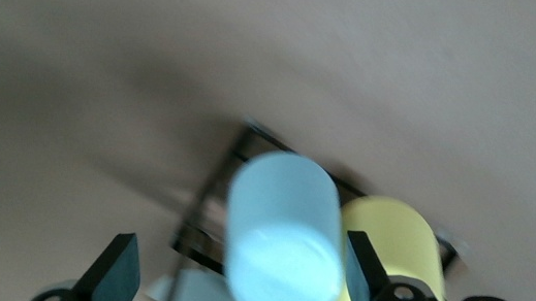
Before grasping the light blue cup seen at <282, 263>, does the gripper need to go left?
nope
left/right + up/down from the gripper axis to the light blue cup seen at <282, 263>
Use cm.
1.7 centimeters right and 2.2 centimeters down
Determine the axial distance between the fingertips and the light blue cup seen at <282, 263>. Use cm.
2.6 centimeters
